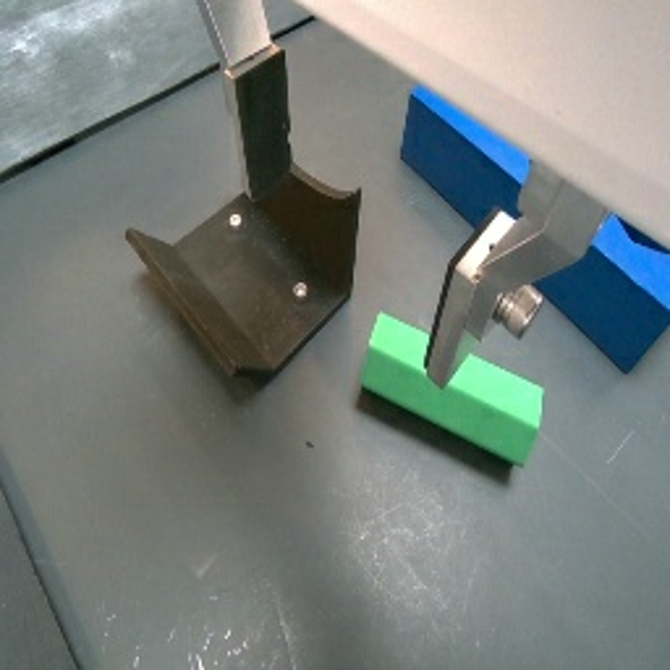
(1) From this vantage point, how far off is the fixture at pixel (249, 276)? [cm]
Solution: 30.2
(2) Find the distance between pixel (108, 61) and the camera. [cm]
Solution: 38.6
(3) 14 centimeters — is pixel (435, 100) closer than that to the camera? True or false?
Solution: false
(4) Identify whichever of pixel (134, 281) and pixel (537, 58) lies farther from the camera.
Solution: pixel (134, 281)
(5) quick check: pixel (535, 85) or pixel (365, 626) closer to cam?
Solution: pixel (535, 85)
